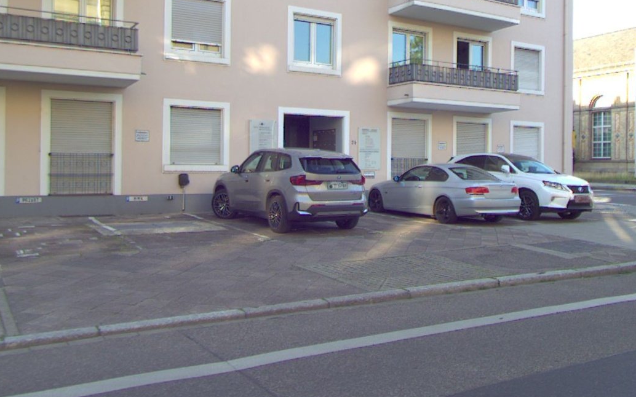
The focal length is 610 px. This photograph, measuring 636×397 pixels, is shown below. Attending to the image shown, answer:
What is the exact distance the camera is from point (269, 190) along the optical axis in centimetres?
1213

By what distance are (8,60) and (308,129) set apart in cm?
926

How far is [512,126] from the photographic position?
21.3m

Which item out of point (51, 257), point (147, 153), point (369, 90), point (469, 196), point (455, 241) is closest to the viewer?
point (51, 257)

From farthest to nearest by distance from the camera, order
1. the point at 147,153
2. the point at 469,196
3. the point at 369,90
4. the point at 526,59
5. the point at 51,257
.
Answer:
the point at 526,59 → the point at 369,90 → the point at 147,153 → the point at 469,196 → the point at 51,257

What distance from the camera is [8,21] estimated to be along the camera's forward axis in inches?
464

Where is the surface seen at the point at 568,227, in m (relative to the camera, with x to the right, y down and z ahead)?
(5.44, 0.58, 13.26)

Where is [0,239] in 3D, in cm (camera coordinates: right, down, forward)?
(-502, 63, 958)

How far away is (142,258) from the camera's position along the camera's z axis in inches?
339

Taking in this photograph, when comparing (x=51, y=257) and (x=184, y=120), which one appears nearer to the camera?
(x=51, y=257)

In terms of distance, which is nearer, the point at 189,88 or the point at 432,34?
the point at 189,88

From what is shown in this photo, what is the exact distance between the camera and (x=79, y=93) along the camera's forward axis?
13.6 meters

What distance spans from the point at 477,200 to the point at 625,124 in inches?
1852

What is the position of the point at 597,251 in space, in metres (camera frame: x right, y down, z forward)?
(4.74, 0.85, 10.38)

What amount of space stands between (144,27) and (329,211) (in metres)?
6.59

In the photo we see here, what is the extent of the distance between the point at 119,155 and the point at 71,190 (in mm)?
1323

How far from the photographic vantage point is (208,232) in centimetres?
1088

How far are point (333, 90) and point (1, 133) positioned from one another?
8.56 m

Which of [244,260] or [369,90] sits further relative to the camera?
[369,90]

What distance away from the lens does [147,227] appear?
11.2 meters

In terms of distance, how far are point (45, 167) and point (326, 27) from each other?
8356 millimetres

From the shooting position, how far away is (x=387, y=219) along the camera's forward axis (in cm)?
1354

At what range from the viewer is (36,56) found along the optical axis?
1204cm
